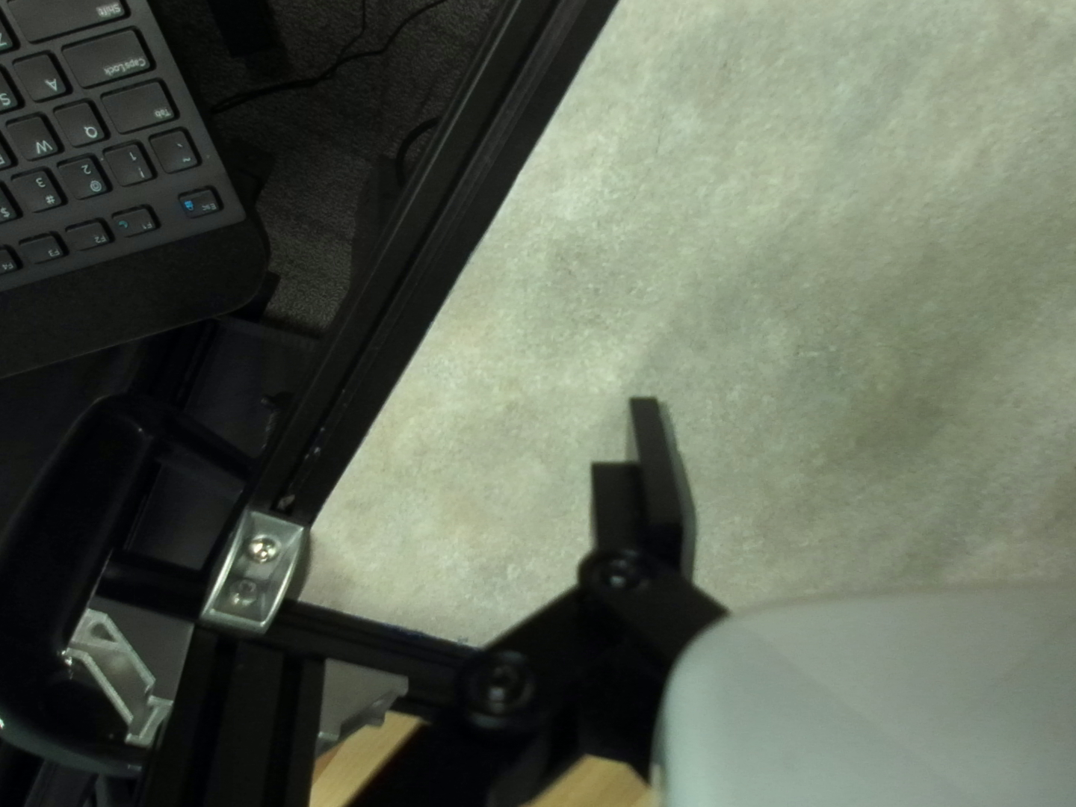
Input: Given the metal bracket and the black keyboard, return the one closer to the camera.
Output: the metal bracket
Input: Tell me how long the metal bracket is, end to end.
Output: 3.4 centimeters
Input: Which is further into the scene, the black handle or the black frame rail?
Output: the black handle
